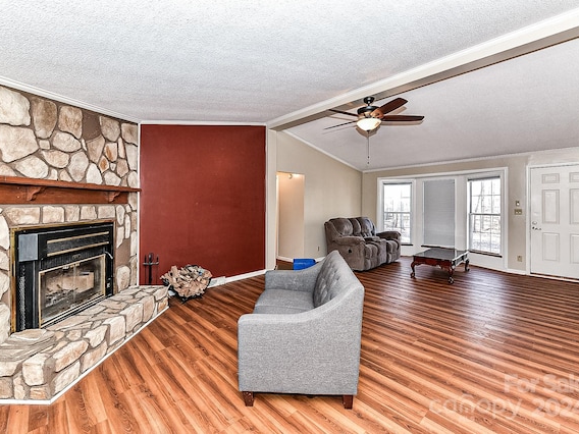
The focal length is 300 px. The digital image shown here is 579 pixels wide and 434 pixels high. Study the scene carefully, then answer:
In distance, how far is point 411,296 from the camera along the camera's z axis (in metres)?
4.22

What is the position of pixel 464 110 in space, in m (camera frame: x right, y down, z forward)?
(2.43, -1.48, 4.20)

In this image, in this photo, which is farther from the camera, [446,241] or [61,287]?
[446,241]

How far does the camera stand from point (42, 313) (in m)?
2.58

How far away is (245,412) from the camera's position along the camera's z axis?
1865 millimetres

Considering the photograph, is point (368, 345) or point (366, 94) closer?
point (368, 345)

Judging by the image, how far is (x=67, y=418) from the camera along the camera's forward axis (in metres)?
1.80

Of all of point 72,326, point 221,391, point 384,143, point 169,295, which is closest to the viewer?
point 221,391

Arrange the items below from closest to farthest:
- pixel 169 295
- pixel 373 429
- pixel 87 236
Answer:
pixel 373 429
pixel 87 236
pixel 169 295

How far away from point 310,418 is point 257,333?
2.01 ft

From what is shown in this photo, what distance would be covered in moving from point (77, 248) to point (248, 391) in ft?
7.54

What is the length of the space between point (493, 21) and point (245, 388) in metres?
3.08

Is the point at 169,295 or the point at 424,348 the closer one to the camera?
the point at 424,348

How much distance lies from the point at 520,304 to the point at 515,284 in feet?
3.74

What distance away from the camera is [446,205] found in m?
6.85

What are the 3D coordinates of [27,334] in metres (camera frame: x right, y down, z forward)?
(-2.10, 0.94, 2.34)

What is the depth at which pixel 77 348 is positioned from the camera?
2187 mm

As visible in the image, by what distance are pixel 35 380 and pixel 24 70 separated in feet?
7.69

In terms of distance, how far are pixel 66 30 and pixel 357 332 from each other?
2.68 meters

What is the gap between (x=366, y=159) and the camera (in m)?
7.14

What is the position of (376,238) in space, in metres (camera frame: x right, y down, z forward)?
(1.90, 0.48, 6.56)

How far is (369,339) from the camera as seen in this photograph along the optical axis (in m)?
2.87

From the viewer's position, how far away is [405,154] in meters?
6.46
